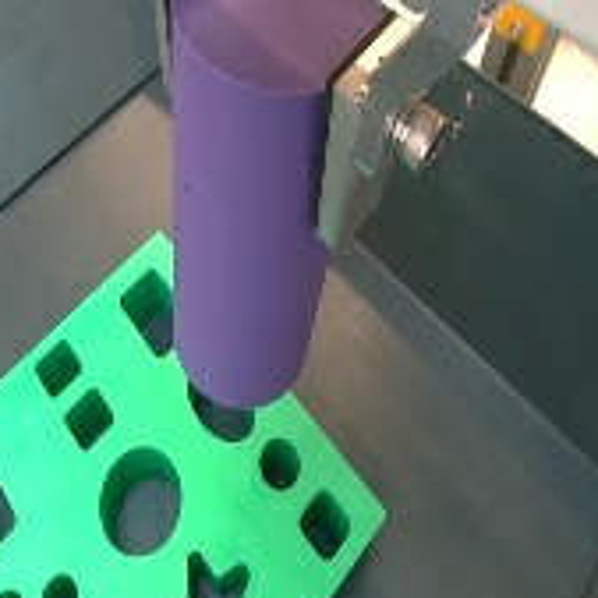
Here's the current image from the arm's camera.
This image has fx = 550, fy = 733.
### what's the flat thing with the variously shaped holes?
It's a green board with shaped cutouts, like a shape-sorting or peg insertion board.

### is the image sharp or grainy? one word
Grainy

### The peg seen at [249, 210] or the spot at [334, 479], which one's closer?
the peg seen at [249, 210]

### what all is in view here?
A gripper holding a purple peg, a green board with cutout holes, and dark grey surfaces around them.

